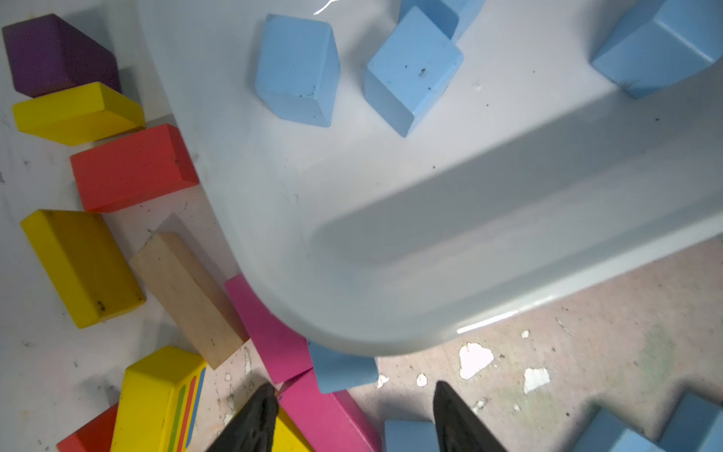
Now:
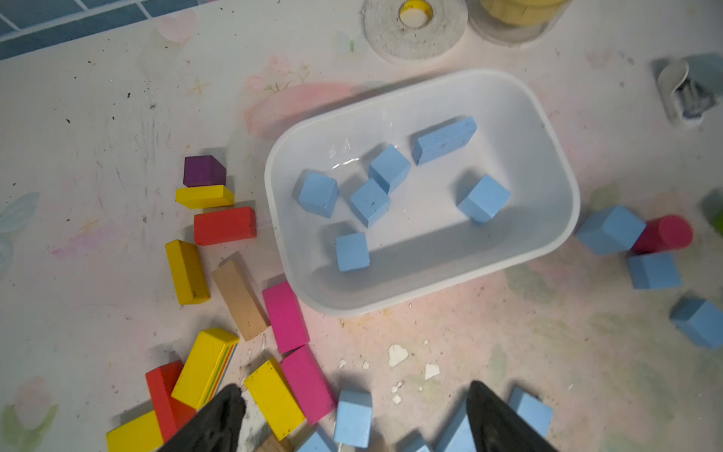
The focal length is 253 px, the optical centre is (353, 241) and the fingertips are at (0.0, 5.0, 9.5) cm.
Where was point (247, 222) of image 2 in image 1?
[170, 156]
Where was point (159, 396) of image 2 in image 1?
out of view
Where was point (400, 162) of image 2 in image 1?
out of view
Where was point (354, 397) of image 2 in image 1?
[407, 428]
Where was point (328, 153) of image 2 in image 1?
out of view
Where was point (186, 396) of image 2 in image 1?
out of view
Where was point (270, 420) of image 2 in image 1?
out of view
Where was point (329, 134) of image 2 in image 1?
out of view
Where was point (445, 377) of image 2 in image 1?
[559, 387]
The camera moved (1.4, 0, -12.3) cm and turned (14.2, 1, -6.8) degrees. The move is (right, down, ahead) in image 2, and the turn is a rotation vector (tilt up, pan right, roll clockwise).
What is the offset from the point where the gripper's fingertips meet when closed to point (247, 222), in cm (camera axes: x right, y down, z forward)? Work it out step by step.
In image 1: (170, 156)
Lens distortion: small
With the camera's turn undone = (170, 156) rotated by (-14.2, -1, 6.8) degrees = (182, 201)
Parallax in x = 182 - 247 = -65 px
Pixels from centre = 182 - 353 = -171 px
Depth = (focal length × move right - pixels from centre × move ahead) / parallax = (253 × 1.4 - (-171) × (-12.3)) / (-65) = (354.2 - 2103.3) / (-65) = -1749.1 / (-65) = 26.9 cm
Right of the camera = (x - centre x) × depth / focal length = (247 - 353) × 26.9 / 253 = -11.3 cm
Down from the camera = (y - centre y) × depth / focal length = (222 - 241) × 26.9 / 253 = -2.0 cm
From the fingertips = (right, down, depth) - fingertips = (-11.3, -2.0, 26.9) - (0.0, 5.0, 9.5) = (-11.3, -7.0, 17.4) cm
Between the fingers? no
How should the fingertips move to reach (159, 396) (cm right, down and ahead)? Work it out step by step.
In image 1: out of view, so can't triangulate
Estimated depth ≈ 22.5 cm
Right of the camera ≈ -17.3 cm
Down from the camera ≈ 12.9 cm
From the fingertips = (right, down, depth) - fingertips = (-17.3, 12.9, 22.5) - (0.0, 5.0, 9.5) = (-17.3, 7.9, 13.0) cm
Between the fingers? no
